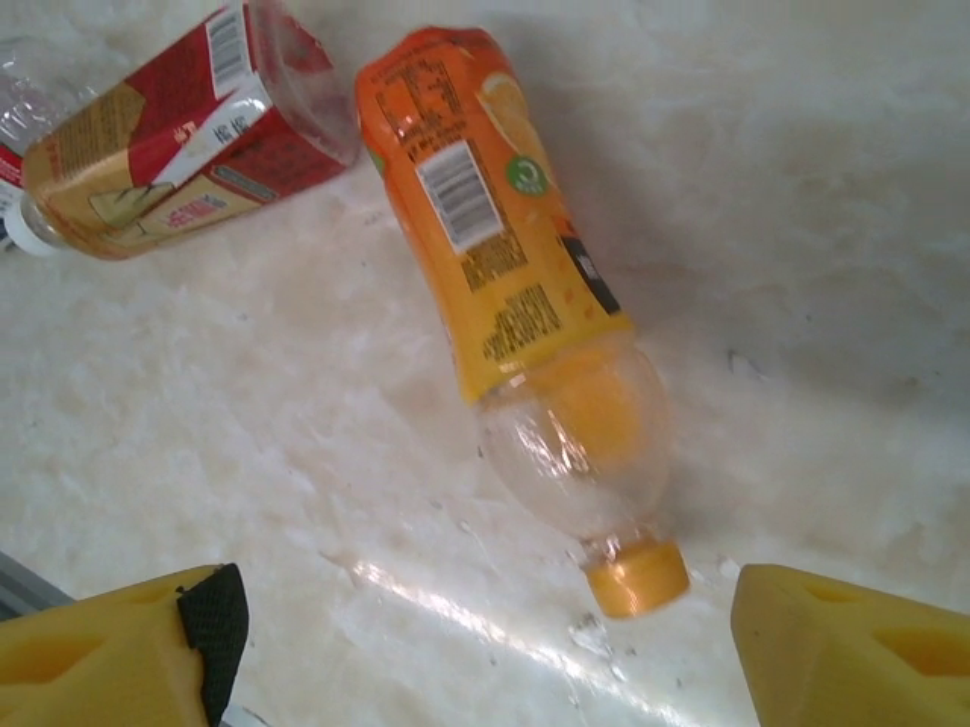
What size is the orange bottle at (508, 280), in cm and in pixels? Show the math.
Real size ≈ 19.7 cm
Edge pixels: (397, 47), (661, 603)
Size in the image = √((661 - 397)² + (603 - 47)²) = 615 px
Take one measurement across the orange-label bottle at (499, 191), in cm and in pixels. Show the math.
Real size ≈ 5.3 cm
Edge pixels: (408, 234), (551, 167)
Size in the image = √((551 - 408)² + (234 - 167)²) = 158 px
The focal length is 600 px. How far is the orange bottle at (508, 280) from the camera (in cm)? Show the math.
Depth = focal length × real size / size in the image = 600 × 19.7 / 615 = 19.2 cm
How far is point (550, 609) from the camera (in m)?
0.23
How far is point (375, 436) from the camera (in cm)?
26.3
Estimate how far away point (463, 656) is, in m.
0.24
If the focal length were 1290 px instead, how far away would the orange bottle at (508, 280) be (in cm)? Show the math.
Depth = focal length × real size / size in the image = 1290 × 19.7 / 615 = 41.3 cm
